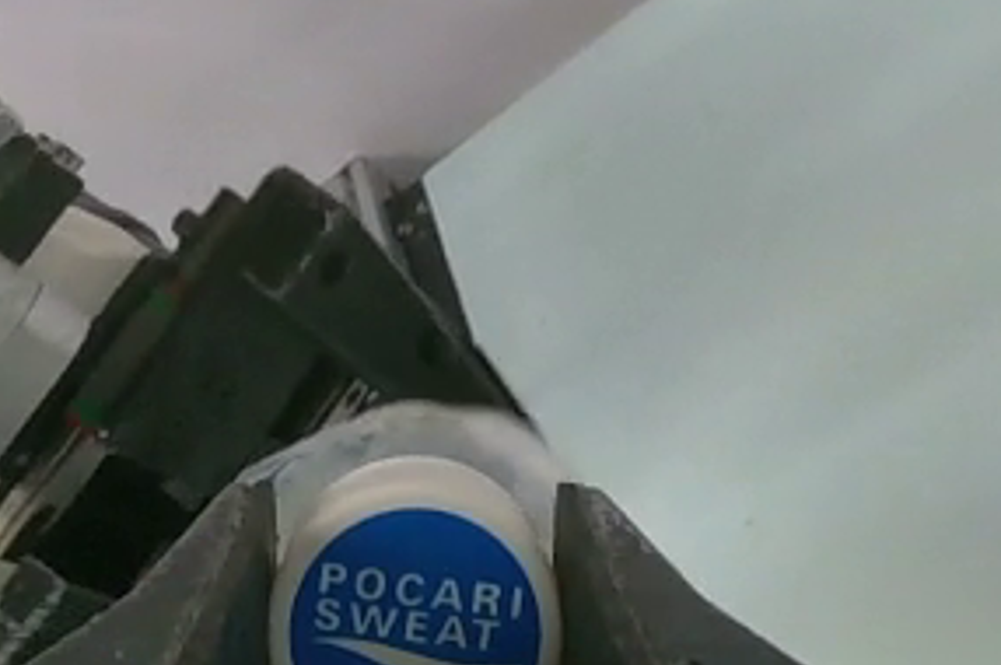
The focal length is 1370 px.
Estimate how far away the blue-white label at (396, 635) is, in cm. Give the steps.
Real size ~ 2.4 cm
Opposite edges: (288, 635), (540, 635)
Size in pixels = 540 - 288 = 252 px
Depth = focal length * real size / size in pixels = 1370 * 2.4 / 252 = 13.0 cm
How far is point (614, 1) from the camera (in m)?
0.874
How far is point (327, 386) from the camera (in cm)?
28.5
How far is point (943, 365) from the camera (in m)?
0.564
